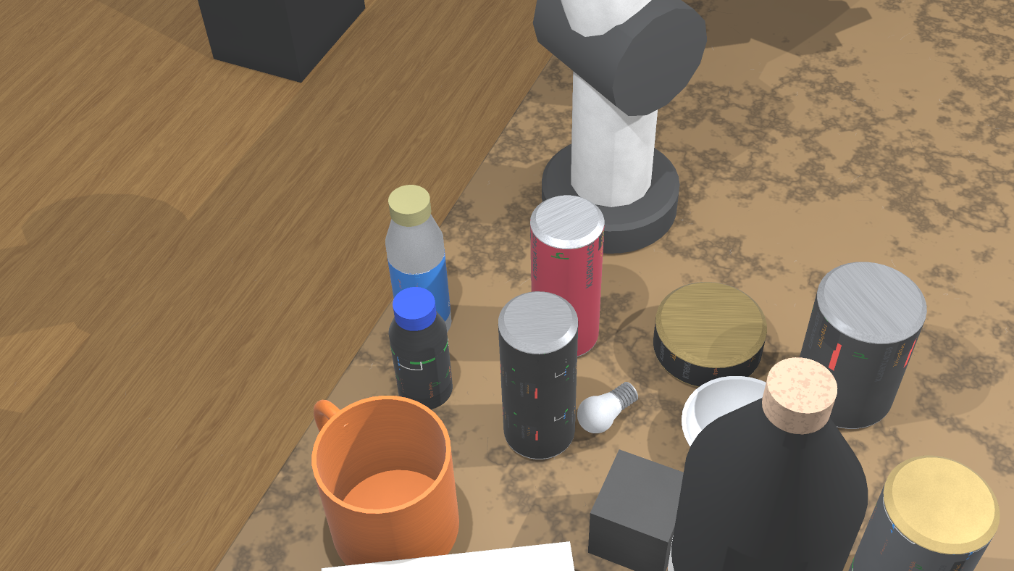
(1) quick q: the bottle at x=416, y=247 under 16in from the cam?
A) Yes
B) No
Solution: B
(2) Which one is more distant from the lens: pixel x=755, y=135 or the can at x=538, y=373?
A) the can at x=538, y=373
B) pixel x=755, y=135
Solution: B
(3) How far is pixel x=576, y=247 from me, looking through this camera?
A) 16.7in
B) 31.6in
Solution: B
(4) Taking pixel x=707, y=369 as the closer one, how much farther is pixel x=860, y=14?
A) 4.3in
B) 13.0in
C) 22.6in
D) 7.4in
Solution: B
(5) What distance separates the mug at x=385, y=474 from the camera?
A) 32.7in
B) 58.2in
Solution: A
